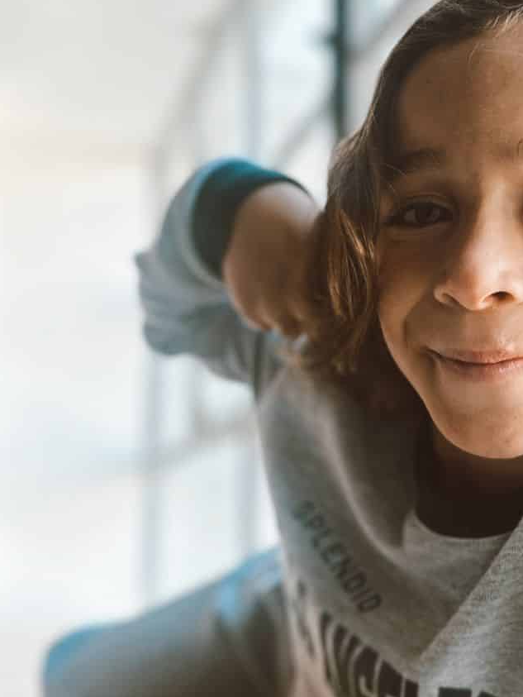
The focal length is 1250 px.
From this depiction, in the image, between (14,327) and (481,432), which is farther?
(14,327)

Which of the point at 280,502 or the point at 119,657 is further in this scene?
the point at 119,657

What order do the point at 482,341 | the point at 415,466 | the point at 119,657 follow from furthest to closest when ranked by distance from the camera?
1. the point at 119,657
2. the point at 415,466
3. the point at 482,341

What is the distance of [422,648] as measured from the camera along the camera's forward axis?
67 cm

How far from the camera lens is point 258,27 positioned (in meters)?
3.29

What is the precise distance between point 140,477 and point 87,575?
1.32 feet

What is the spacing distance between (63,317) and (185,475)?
97 centimetres

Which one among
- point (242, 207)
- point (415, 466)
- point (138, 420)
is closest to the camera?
point (415, 466)

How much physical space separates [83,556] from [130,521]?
0.21 meters

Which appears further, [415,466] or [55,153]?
[55,153]

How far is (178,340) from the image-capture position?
3.47 feet

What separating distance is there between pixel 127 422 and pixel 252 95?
1.68 meters

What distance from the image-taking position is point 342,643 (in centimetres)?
74

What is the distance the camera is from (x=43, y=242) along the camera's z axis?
4.60m

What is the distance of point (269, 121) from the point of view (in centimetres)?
310

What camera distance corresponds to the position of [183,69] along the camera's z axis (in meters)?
3.98

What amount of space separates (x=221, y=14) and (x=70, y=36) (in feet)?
1.69

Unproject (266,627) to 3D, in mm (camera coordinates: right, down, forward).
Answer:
(4, 244, 1088)

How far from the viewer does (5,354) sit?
4.57 meters

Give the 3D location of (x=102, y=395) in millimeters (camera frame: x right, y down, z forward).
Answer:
(-572, 173, 4601)

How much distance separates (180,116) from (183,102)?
0.09 m

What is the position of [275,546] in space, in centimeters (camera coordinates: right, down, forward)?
(1, 18, 114)

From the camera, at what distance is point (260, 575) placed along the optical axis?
1.12 m
